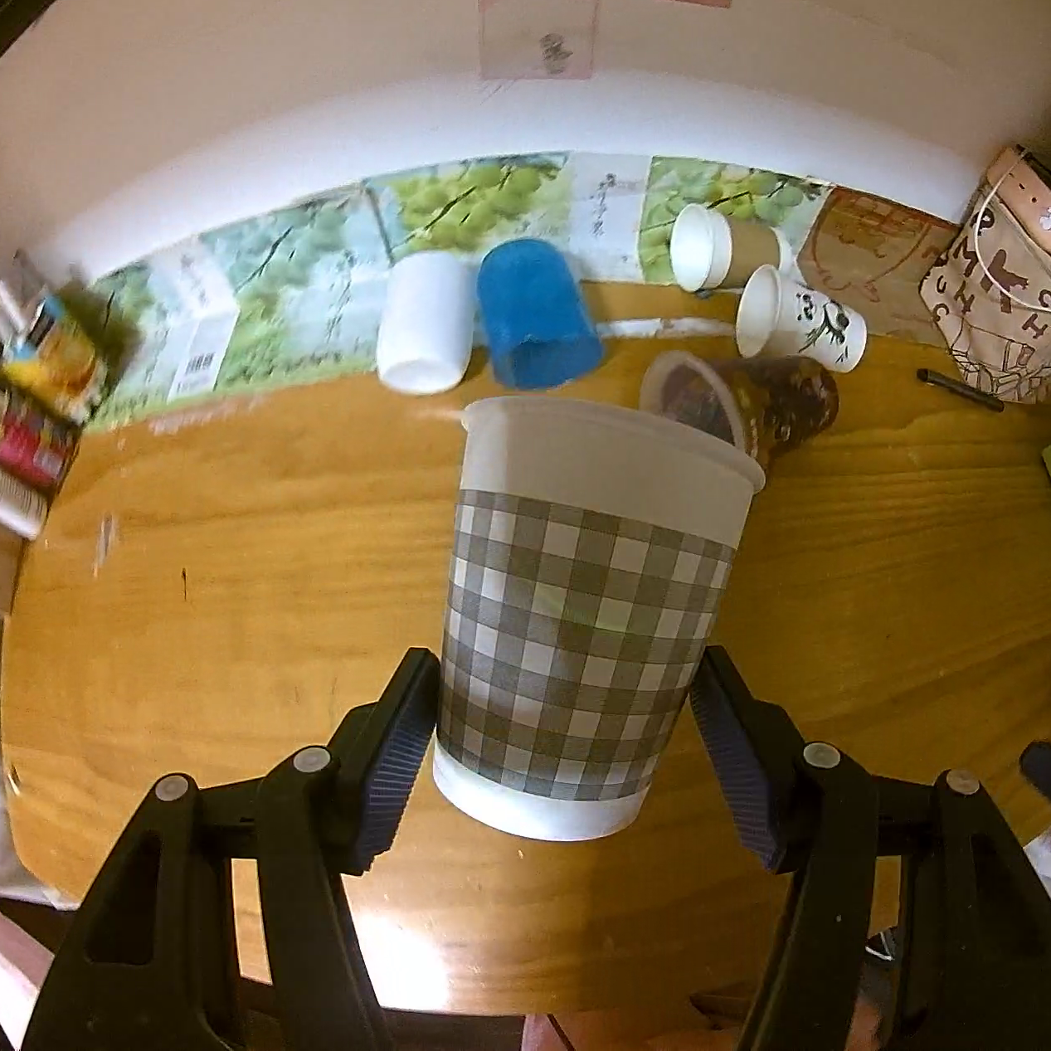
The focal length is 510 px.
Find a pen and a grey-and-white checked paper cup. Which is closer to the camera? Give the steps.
Pen: pixel (957, 389), depth ~ 34.8 cm
Grey-and-white checked paper cup: pixel (584, 611), depth ~ 8.6 cm
Compare the depths: 8.6 < 34.8
Closer to the camera: grey-and-white checked paper cup
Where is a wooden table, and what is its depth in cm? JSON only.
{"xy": [230, 604], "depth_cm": 28.3}
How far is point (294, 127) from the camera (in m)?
0.232
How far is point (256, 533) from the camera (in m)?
0.301
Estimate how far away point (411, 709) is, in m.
0.094
